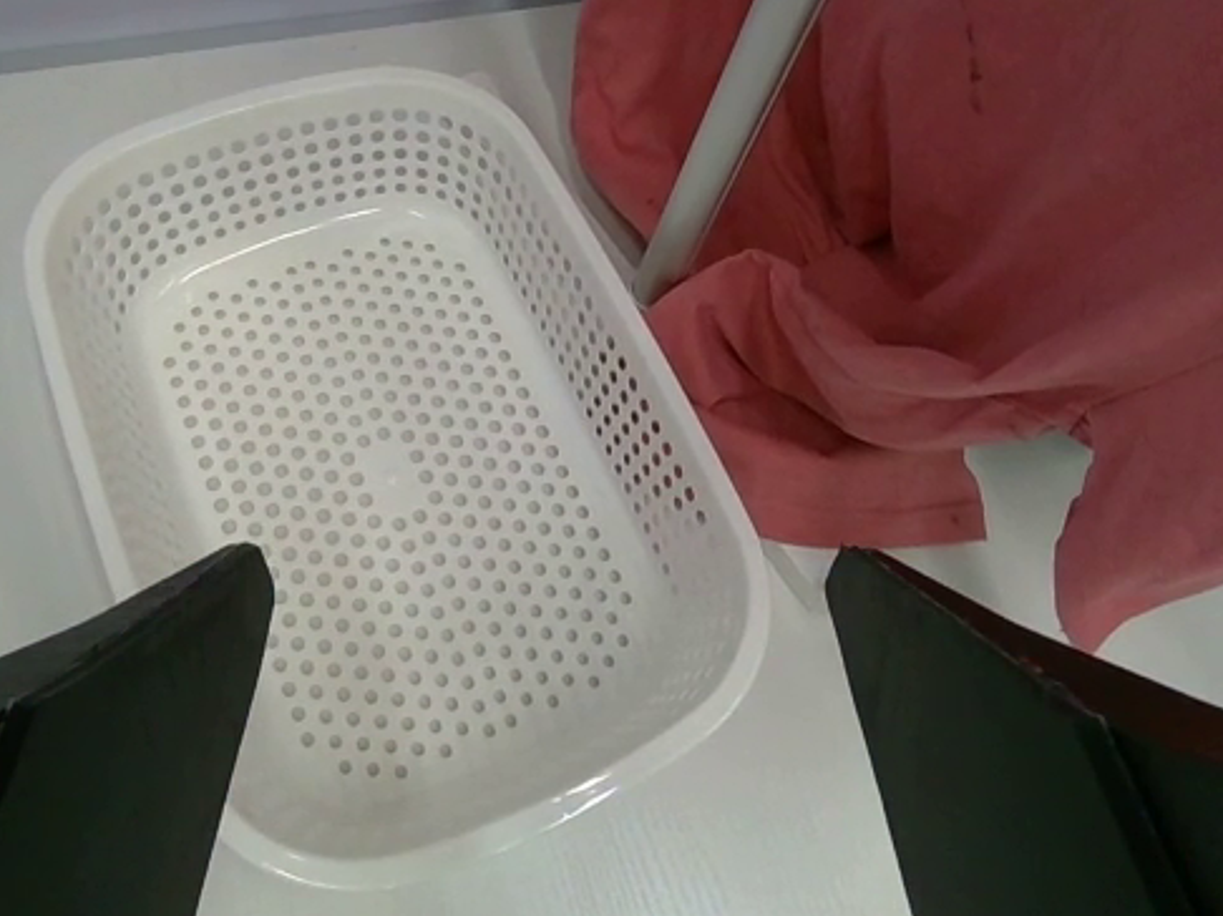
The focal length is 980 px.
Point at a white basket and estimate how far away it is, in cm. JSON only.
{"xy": [346, 340], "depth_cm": 51.5}
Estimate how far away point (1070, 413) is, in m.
0.324
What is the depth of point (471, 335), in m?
0.529
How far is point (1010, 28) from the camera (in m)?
0.360
